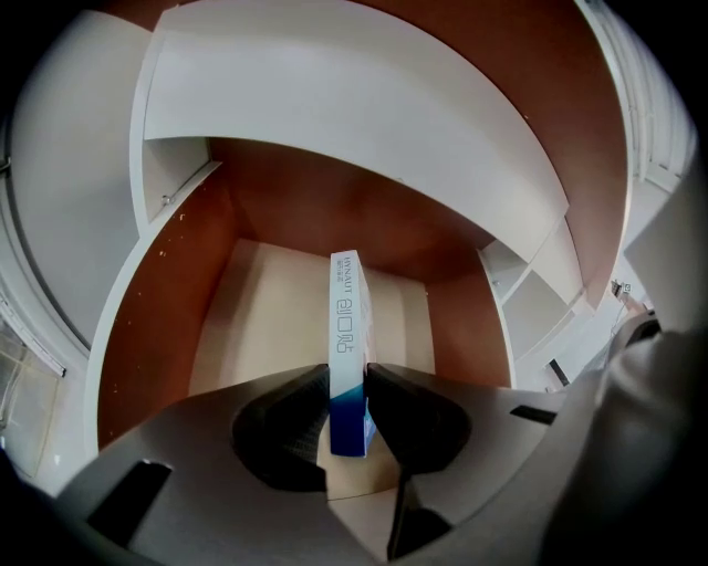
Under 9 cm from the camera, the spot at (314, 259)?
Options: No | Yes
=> No
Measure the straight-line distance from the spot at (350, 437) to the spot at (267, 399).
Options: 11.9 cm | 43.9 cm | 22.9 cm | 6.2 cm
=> 6.2 cm
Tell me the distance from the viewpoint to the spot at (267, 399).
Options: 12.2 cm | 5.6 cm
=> 5.6 cm
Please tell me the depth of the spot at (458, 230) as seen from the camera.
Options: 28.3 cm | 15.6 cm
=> 15.6 cm
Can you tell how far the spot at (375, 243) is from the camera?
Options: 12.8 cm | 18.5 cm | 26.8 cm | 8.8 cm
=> 18.5 cm
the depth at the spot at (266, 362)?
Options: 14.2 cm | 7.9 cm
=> 14.2 cm
